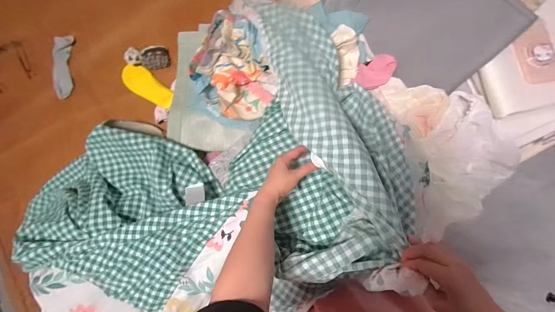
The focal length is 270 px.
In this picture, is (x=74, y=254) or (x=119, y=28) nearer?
(x=74, y=254)

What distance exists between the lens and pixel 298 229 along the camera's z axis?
24.38 inches

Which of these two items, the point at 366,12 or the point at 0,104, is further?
the point at 0,104

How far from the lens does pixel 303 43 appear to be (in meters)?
0.614

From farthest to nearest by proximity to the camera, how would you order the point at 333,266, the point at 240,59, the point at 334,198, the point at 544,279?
the point at 544,279, the point at 240,59, the point at 334,198, the point at 333,266

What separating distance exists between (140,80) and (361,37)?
646 mm

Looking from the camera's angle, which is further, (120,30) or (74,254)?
(120,30)

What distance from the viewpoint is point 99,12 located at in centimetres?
85.6

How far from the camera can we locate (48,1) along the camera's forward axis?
32.56 inches

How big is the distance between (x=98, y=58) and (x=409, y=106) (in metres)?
0.930

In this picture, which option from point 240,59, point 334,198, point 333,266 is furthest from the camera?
point 240,59

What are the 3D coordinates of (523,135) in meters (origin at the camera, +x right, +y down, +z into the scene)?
(0.548, -0.046, 0.605)

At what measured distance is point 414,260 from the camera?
40.1 centimetres

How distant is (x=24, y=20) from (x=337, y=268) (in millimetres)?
1113

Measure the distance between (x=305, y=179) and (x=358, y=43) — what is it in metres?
0.352

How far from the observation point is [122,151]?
2.379 feet

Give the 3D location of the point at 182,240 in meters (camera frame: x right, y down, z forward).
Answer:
(-0.219, 0.196, 0.630)

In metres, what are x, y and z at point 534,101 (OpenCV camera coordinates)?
(0.523, -0.111, 0.554)

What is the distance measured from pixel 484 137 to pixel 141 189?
0.851 metres

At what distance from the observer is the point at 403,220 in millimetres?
525

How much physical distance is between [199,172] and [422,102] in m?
0.573

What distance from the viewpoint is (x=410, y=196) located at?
1.819ft

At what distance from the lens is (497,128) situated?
0.594 metres
